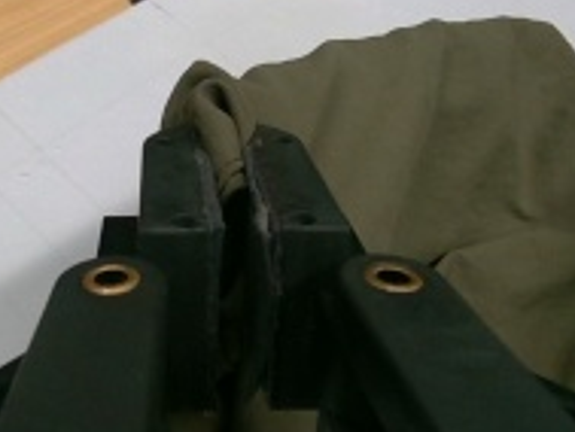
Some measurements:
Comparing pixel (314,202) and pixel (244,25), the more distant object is pixel (244,25).
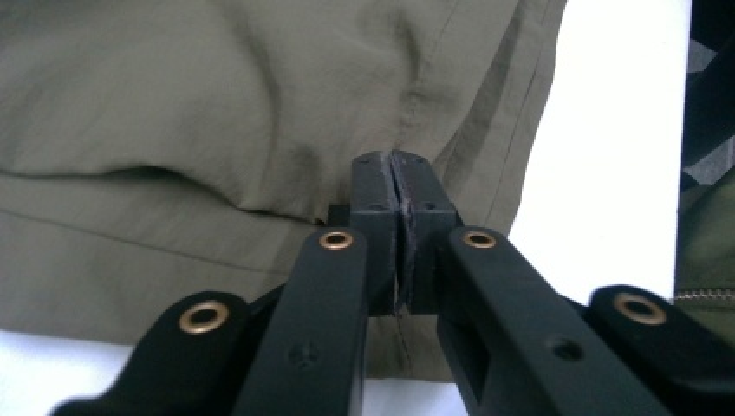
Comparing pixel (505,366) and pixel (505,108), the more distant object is pixel (505,108).
